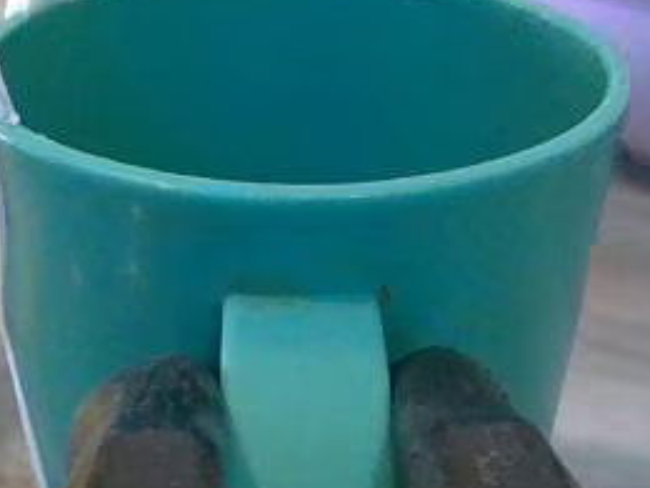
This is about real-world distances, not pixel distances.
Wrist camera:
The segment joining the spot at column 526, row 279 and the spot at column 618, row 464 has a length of 4 in.
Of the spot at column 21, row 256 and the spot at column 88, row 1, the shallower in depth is the spot at column 21, row 256.
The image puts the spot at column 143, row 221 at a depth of 4 in.
